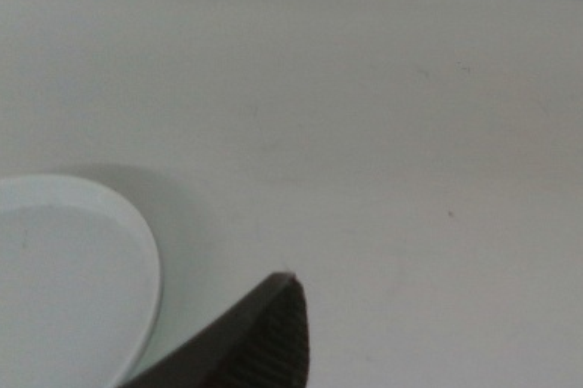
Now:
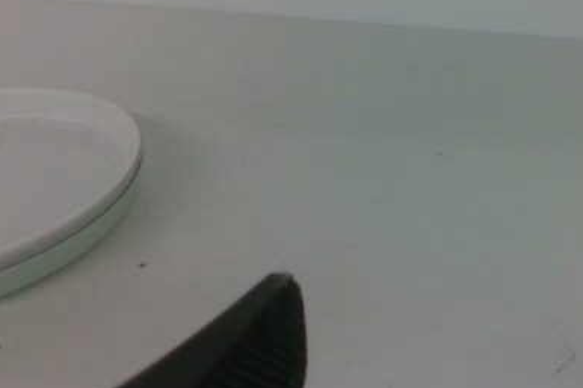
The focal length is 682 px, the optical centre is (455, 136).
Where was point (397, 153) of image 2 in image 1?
[412, 219]
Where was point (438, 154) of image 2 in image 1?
[452, 220]
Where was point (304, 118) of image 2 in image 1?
[317, 169]
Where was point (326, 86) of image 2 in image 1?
[337, 115]
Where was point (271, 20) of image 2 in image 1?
[271, 1]
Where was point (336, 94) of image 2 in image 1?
[347, 127]
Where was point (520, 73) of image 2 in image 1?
[537, 77]
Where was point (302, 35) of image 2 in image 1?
[307, 26]
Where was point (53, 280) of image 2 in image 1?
out of view
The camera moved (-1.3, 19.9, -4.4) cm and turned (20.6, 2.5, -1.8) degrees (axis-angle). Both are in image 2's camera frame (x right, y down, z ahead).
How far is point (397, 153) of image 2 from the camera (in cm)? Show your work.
Same point in image 1: (412, 219)
Lens distortion: small
Without the rotation = (412, 219) rotated by (-20.6, -2.5, 1.8) degrees = (368, 490)
Parallax in y = 490 - 153 = 337 px
Pixels from centre = 490 - 136 = 354 px
Depth = (focal length * move down - pixels from centre * move ahead) / parallax = (682 * 19.9 - 354 * (-4.4)) / 337 = (13571.8 - (-1557.6)) / 337 = 15129.4 / 337 = 44.9 cm
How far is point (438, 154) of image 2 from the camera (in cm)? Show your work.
Same point in image 1: (452, 220)
Lens distortion: small
Without the rotation = (452, 220) rotated by (-20.6, -2.5, 1.8) degrees = (413, 493)
Parallax in y = 493 - 154 = 339 px
Pixels from centre = 493 - 136 = 357 px
Depth = (focal length * move down - pixels from centre * move ahead) / parallax = (682 * 19.9 - 357 * (-4.4)) / 339 = (13571.8 - (-1570.8)) / 339 = 15142.6 / 339 = 44.7 cm
